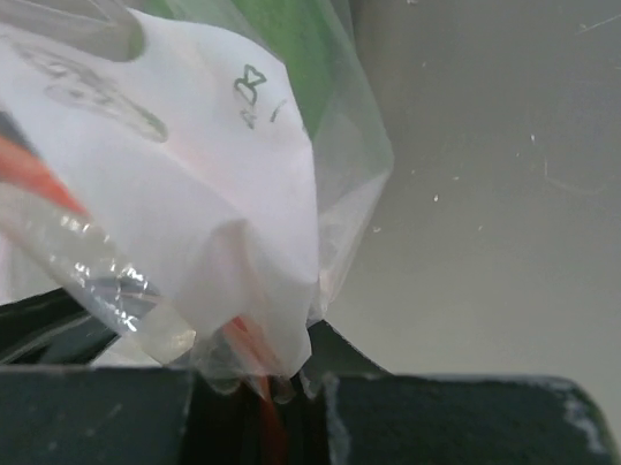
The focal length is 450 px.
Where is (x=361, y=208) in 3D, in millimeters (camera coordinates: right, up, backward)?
(25, 12, -225)

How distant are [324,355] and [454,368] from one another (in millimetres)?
185

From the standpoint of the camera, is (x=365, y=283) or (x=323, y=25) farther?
(x=365, y=283)

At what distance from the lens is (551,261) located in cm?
21.0

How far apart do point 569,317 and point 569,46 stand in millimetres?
121

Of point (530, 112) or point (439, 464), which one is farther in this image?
point (530, 112)

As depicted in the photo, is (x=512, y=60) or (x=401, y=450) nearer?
(x=401, y=450)

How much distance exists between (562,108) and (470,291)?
0.305 ft

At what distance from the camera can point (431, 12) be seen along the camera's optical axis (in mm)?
182

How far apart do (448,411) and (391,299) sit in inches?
8.36

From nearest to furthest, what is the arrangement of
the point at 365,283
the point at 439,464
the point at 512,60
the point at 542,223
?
the point at 439,464 → the point at 512,60 → the point at 542,223 → the point at 365,283

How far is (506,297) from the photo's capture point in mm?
223

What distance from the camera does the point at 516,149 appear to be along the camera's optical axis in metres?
0.194

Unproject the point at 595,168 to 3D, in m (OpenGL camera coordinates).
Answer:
(0.117, 0.026, -0.189)

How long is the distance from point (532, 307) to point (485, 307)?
2.1 centimetres

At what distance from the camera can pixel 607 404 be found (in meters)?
0.231

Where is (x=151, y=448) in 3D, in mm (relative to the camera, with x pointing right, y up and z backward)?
(-11, -15, -30)

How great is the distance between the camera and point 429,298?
235mm

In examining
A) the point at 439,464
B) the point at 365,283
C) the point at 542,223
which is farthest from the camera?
the point at 365,283

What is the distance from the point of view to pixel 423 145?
0.672 ft

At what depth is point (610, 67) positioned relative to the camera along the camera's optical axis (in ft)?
0.568

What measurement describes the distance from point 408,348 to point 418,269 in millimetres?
49

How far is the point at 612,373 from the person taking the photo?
0.732 feet
